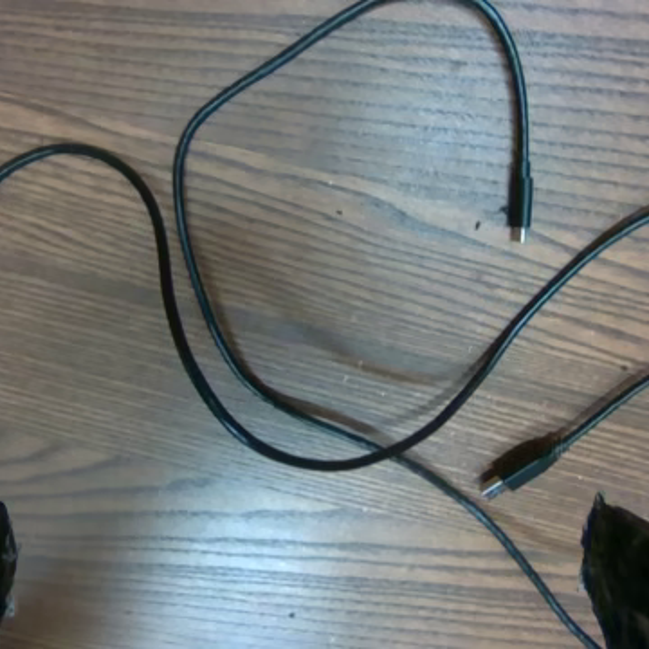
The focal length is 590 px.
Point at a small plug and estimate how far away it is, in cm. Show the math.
Position in the image: (532, 457)
Edge pixels: (481, 491), (559, 439)
Size in the image = √((559 - 481)² + (491 - 439)²) = 94 px
True size ≈ 4.7 cm
Depth = focal length × true size / size in the image = 590 × 4.7 / 94 = 29.5 cm
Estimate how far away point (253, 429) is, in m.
0.300
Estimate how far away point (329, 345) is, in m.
0.289
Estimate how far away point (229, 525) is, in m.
0.313
